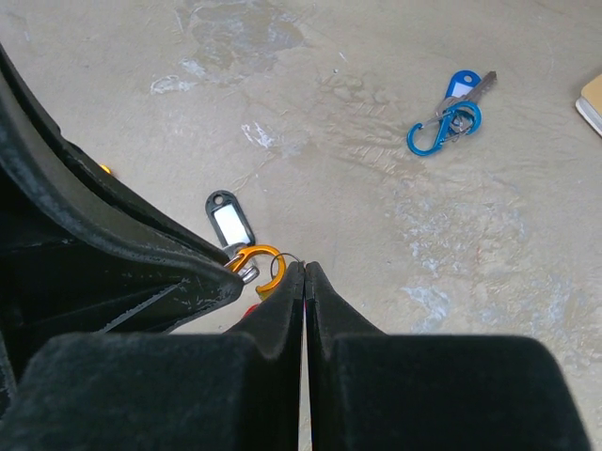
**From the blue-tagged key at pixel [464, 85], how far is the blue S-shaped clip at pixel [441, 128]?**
3.9 cm

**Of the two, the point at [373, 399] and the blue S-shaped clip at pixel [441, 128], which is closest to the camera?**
the point at [373, 399]

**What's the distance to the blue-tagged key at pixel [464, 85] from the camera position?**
25.6 cm

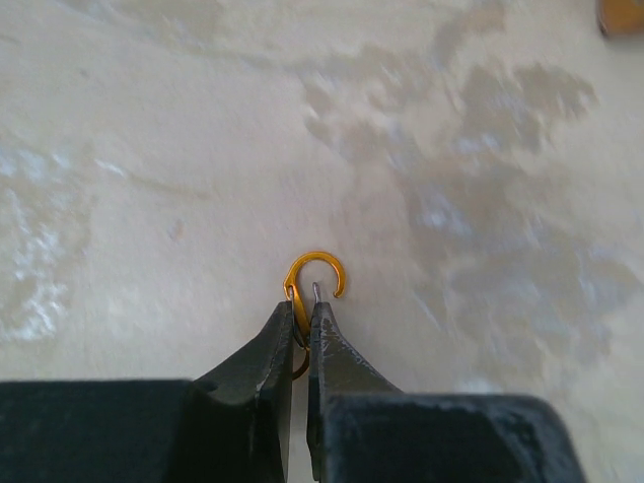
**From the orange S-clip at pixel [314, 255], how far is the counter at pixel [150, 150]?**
7.6 cm

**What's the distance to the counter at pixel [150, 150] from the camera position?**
15.5 cm

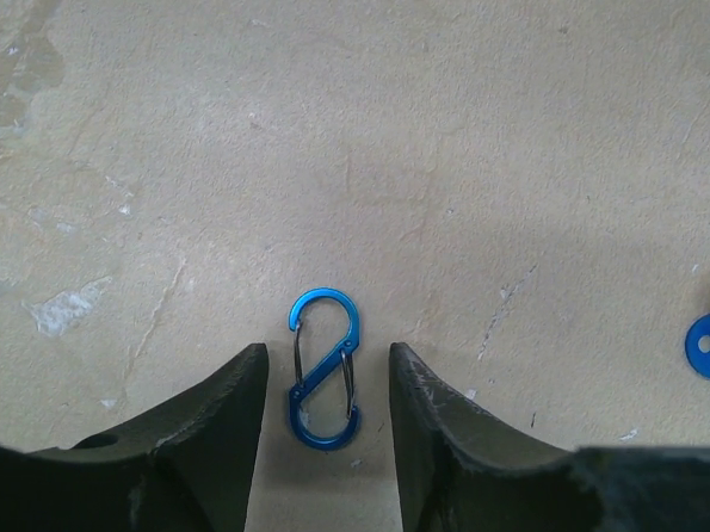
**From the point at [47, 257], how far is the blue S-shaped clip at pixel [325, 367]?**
10.1 cm

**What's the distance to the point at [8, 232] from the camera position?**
15.4 cm

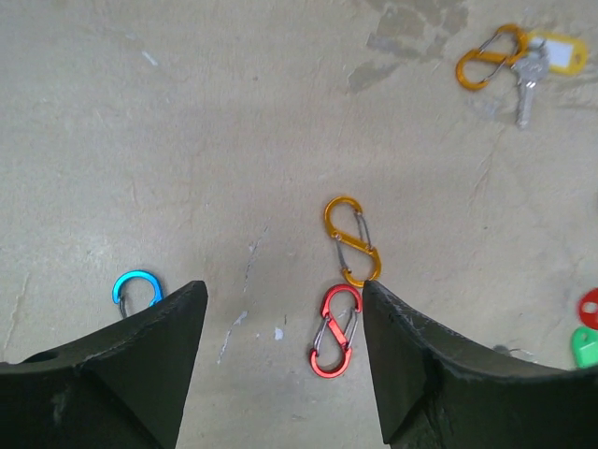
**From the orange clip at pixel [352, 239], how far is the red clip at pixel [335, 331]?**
5.0 cm

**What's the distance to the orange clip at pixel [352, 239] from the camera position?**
19.9 cm

